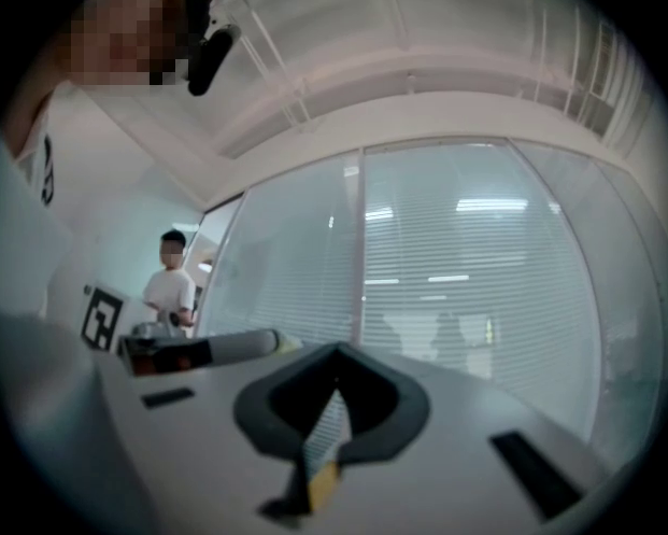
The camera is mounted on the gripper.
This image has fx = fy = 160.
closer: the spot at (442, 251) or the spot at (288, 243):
spot at (442, 251)
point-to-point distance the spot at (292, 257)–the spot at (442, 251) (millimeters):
669
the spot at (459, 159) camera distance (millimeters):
678
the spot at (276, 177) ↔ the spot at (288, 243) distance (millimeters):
776
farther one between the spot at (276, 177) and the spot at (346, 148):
spot at (276, 177)
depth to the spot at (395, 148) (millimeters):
892
